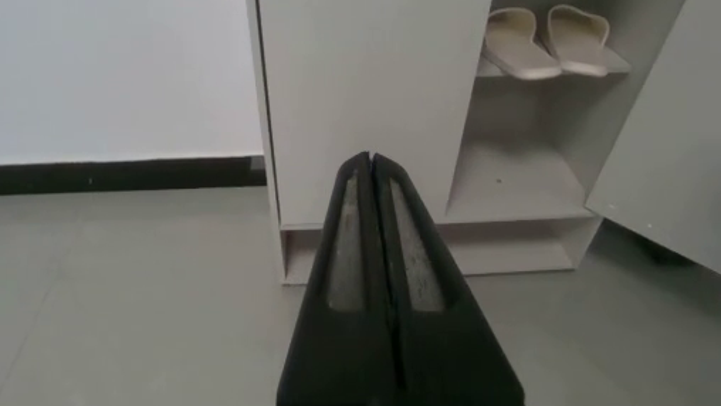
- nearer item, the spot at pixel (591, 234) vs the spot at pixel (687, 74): the spot at pixel (687, 74)
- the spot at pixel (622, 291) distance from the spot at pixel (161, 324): 777 mm
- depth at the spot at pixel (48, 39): 733 mm
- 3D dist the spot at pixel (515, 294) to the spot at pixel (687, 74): 413 mm
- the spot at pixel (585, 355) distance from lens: 744 mm
